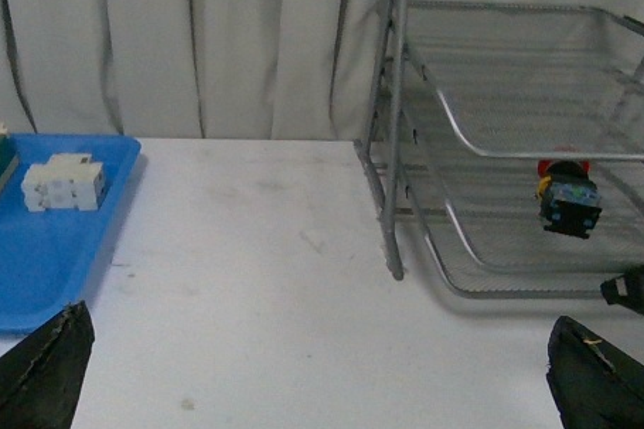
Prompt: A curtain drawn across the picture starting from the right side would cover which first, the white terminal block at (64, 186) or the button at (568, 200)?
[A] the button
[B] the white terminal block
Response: A

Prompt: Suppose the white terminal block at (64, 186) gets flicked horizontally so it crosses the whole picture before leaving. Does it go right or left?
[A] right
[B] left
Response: A

